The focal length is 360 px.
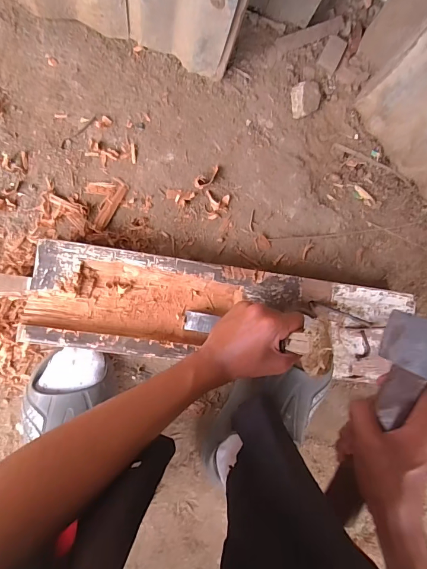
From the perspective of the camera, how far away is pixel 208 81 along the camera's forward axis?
546 millimetres

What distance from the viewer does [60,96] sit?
1.656ft

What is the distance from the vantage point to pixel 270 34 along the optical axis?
0.550m

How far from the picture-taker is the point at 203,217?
54.1 centimetres

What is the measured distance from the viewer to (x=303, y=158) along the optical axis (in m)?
0.578

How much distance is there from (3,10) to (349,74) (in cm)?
51.9

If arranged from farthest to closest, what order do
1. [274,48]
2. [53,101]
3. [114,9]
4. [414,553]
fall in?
[274,48], [53,101], [114,9], [414,553]

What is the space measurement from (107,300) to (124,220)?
0.124 meters

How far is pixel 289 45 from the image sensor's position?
56.3 cm

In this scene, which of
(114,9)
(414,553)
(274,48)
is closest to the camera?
(414,553)

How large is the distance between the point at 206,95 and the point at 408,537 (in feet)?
1.936

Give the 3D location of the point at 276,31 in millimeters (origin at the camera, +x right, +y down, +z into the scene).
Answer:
(97, -390, 548)

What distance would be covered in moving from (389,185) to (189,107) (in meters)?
0.362

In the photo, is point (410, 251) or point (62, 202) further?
point (410, 251)

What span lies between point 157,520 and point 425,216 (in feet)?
2.166

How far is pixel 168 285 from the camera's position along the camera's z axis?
498 millimetres

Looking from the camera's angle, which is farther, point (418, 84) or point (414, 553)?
point (418, 84)

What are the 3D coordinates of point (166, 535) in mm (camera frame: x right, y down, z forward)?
(-69, 375, 532)

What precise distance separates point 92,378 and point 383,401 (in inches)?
14.07

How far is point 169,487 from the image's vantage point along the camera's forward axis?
53.3cm

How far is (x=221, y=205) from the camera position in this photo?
54.3cm

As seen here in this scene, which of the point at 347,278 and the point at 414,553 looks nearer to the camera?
the point at 414,553

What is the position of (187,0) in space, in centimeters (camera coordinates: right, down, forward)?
(-3.1, -33.1, 41.5)
